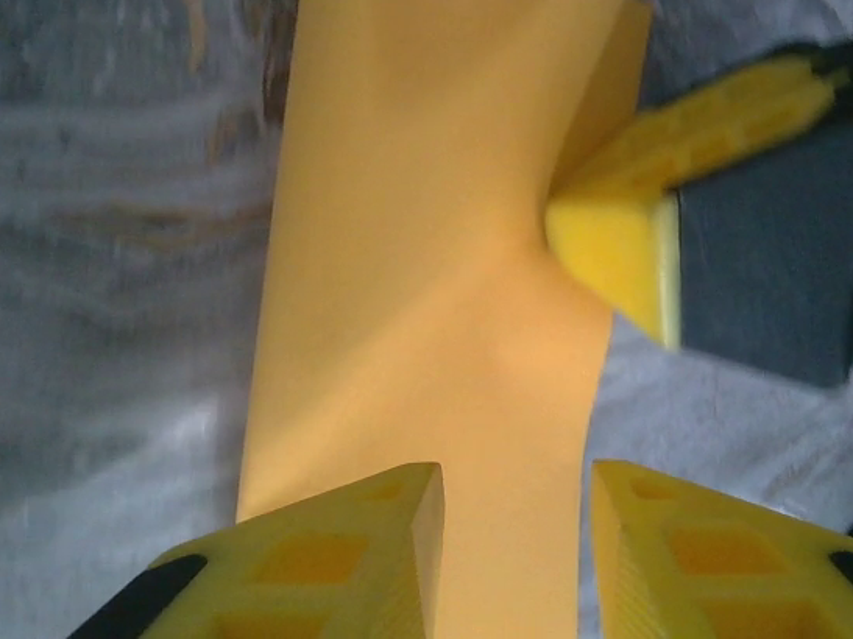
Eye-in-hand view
lateral delta fingertips to the paper at (468, 63)
Answer in mm. Roughly is fine. Spell it out.
Nine millimetres to the left.
what depth is the paper at (468, 63) at
Answer in mm. Roughly is fine. Spell it out.
One hundred nineteen millimetres.
